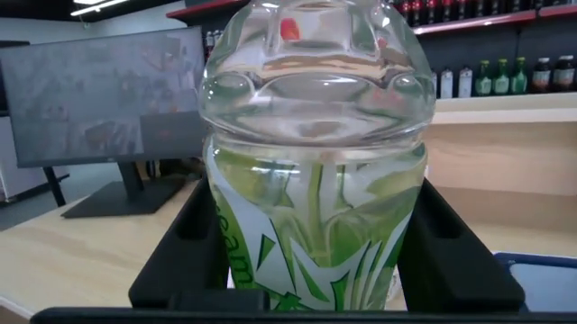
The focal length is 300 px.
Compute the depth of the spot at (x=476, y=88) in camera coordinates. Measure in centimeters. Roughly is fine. 179 cm
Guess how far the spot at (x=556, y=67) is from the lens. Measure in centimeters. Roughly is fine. 161 cm
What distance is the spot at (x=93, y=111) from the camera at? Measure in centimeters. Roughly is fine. 70 cm
